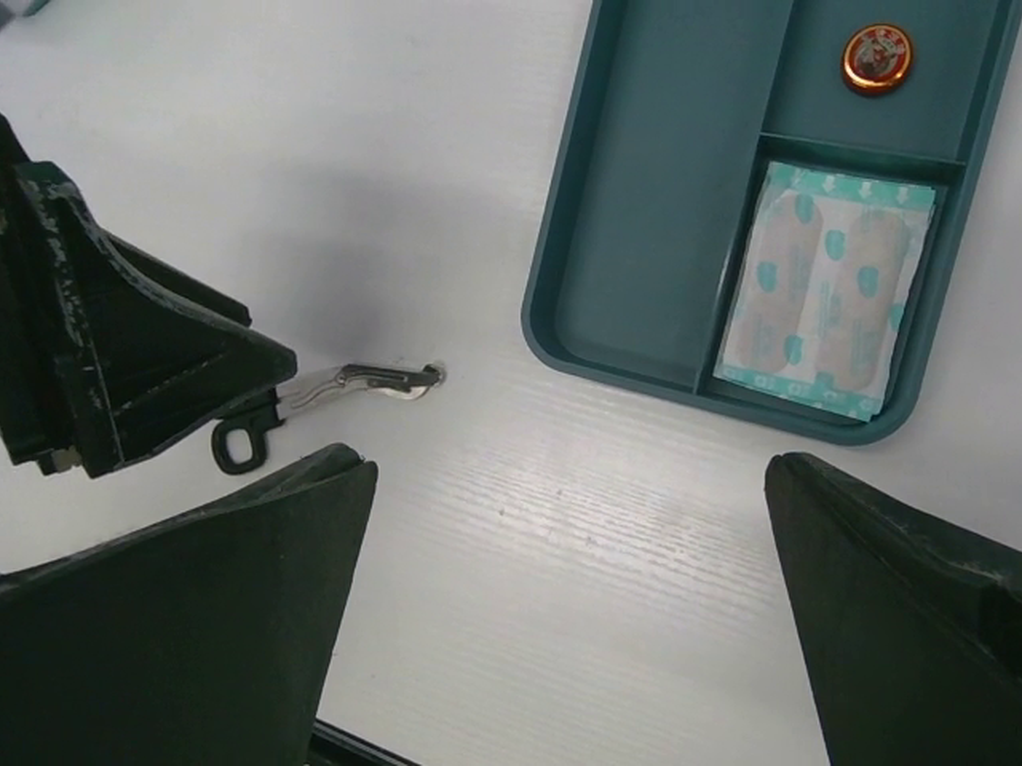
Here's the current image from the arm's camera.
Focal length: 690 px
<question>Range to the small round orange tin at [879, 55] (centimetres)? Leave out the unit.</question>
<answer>26.2</answer>
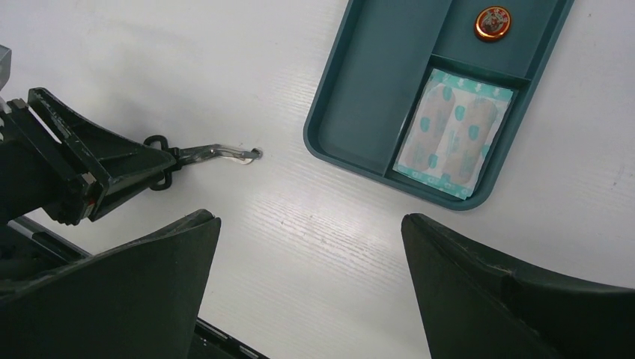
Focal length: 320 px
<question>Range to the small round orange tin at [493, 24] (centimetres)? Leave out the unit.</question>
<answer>24.9</answer>
